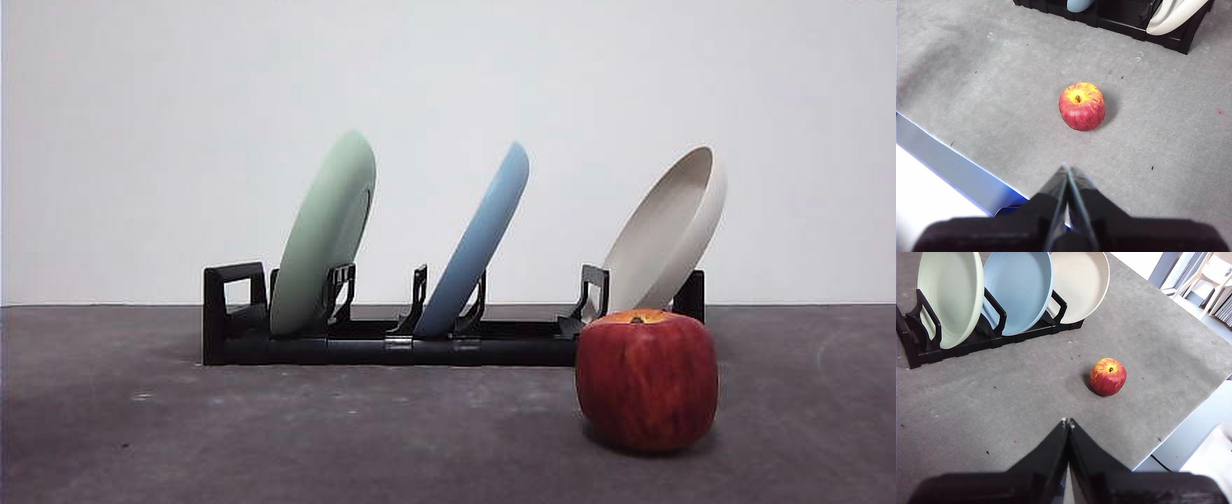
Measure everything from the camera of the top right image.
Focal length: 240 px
Tell the distance of the fingers tips to the apple at x=1082, y=106. (Unit: cm) Round it. Just the number.
21
